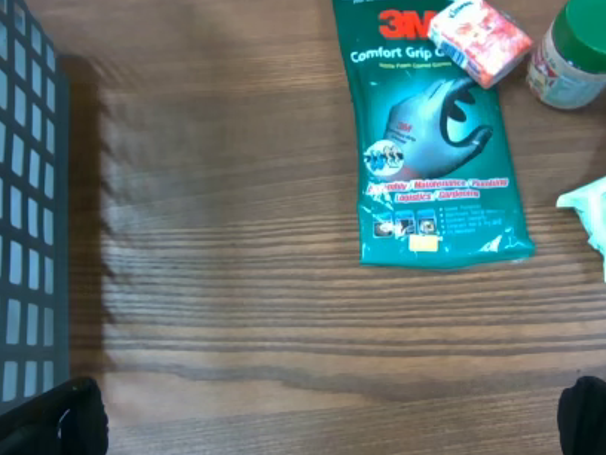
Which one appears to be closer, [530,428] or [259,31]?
[530,428]

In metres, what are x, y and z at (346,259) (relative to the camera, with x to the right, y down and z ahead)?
(0.036, 0.026, 0.392)

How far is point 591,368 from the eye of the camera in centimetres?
35.4

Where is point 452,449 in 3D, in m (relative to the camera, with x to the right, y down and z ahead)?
(0.112, 0.166, 0.350)

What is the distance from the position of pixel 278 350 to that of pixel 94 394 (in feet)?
0.958

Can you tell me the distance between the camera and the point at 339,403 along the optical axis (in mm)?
365

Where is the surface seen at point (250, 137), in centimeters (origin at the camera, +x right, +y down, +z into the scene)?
(-4.5, -7.8, 42.7)

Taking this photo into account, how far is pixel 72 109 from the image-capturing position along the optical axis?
449 mm

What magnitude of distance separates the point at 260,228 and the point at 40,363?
0.184 m

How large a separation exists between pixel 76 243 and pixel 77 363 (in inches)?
3.87

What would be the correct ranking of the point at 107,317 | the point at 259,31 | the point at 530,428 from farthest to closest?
the point at 259,31, the point at 107,317, the point at 530,428

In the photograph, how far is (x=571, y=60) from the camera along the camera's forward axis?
35.0cm

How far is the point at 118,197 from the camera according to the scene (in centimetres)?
42.4

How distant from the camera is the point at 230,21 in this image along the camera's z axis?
18.06 inches

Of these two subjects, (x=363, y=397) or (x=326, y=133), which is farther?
(x=326, y=133)

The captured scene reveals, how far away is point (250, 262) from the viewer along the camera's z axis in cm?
39.9

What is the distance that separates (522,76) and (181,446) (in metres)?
0.419

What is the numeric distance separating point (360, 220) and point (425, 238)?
0.175 ft

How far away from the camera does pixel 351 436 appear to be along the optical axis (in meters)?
0.359

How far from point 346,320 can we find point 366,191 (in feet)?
0.341

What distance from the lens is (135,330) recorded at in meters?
0.394

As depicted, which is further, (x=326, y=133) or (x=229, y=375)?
(x=326, y=133)

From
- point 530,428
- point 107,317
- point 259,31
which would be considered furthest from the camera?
point 259,31
